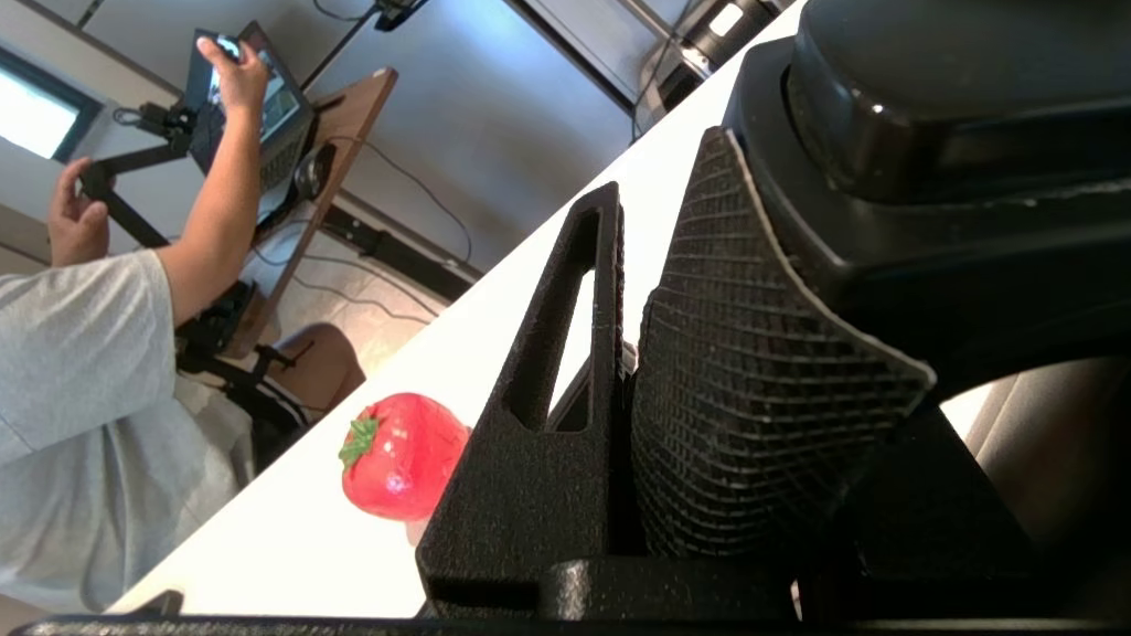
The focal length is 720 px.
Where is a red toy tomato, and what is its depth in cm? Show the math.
Position in the image: (403, 444)
Edge pixels: (371, 512), (425, 398)
Apparent size = sqrt((425 - 371)^2 + (512 - 398)^2) = 126 px
True size ≈ 7.2 cm
Depth = focal length * true size / apparent size = 720 * 7.2 / 126 = 41.1 cm
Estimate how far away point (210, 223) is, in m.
0.92
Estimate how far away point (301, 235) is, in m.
1.07
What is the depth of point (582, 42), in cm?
164.0
